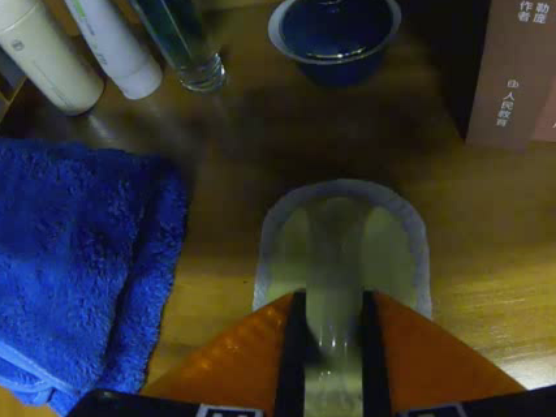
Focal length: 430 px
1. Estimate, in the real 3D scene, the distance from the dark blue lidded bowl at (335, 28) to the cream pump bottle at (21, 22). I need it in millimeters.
Roughly 206mm.
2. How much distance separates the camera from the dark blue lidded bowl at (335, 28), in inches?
Maybe 8.2in.
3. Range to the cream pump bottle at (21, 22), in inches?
That's 8.6in.
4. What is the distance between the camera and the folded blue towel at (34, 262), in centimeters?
Close to 17.8cm.
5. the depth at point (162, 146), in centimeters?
Roughly 27.1cm.
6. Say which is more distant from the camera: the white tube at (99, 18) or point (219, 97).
Point (219, 97), I'd say.
